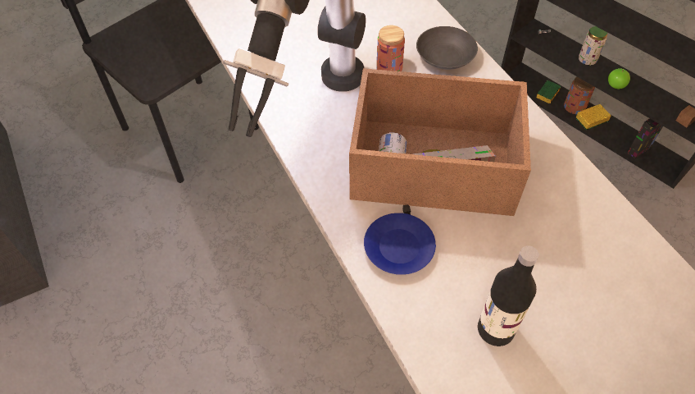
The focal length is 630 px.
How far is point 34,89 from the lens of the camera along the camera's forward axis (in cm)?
275.3

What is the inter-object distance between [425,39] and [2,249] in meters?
1.43

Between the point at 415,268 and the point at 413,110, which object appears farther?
the point at 413,110

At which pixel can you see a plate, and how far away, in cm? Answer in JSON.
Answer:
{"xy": [399, 244], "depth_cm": 140.5}

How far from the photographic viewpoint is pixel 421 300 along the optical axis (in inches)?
52.35

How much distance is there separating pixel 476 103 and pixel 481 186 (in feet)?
0.81

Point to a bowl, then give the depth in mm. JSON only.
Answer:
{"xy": [447, 47], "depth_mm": 1777}

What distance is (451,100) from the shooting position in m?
1.52

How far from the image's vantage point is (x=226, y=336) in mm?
2082

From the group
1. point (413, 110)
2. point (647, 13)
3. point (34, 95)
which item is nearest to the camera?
point (413, 110)

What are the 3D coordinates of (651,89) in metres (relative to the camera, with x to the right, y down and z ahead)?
(1.138, -0.404, 2.372)

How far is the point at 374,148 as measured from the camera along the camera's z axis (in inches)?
61.71

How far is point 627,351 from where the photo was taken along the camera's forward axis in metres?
1.26

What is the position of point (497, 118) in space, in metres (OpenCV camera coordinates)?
(0.369, -0.192, 1.551)

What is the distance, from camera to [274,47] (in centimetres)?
118.0

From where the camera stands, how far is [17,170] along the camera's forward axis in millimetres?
2493

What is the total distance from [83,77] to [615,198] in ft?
7.49

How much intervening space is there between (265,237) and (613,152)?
4.639 feet

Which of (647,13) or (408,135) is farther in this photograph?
(647,13)
